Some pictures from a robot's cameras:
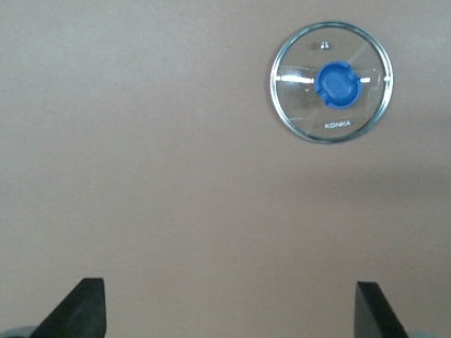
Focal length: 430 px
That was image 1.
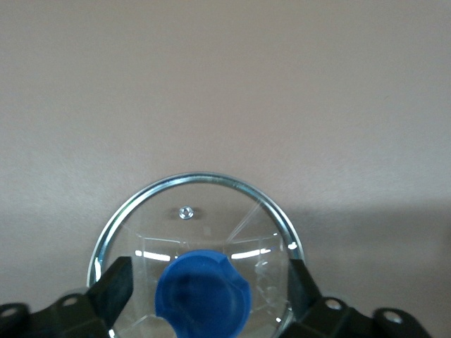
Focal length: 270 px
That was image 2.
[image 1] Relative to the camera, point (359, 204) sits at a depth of twenty-five inches.
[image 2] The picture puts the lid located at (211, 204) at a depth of nine inches.
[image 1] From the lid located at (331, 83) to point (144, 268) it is fifteen inches.
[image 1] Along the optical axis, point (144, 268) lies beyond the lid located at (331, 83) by five inches.
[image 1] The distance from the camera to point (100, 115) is twenty-five inches.
